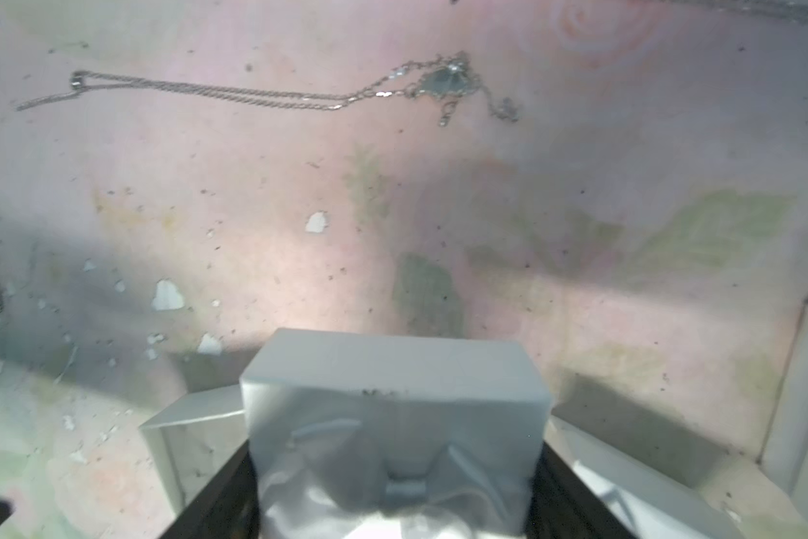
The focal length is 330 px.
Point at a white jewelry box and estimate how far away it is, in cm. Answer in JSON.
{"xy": [397, 401], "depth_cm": 7.0}
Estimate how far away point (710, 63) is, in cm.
12.4
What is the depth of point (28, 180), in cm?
19.3
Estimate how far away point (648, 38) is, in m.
0.126
